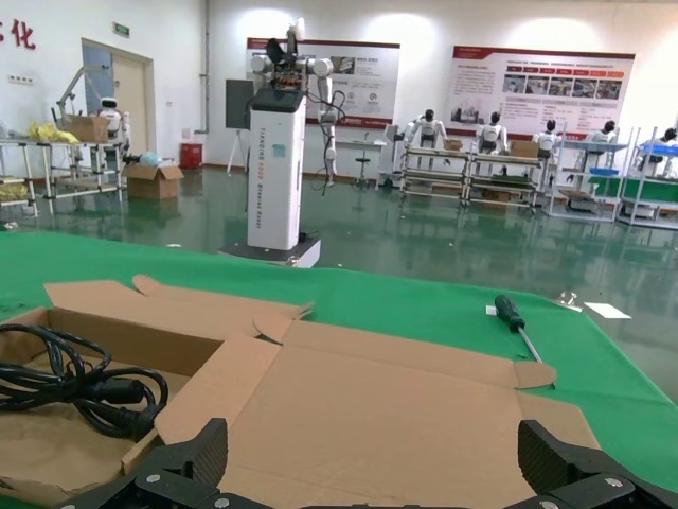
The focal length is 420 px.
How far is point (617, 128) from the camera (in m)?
5.814
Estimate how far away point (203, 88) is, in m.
6.942
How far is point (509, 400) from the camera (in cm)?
41.4
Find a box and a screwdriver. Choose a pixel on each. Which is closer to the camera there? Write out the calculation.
Box: pixel (156, 182), depth ≈ 516.3 cm
Screwdriver: pixel (506, 310), depth ≈ 66.6 cm
Comparison: 66.6 < 516.3
Closer to the camera: screwdriver
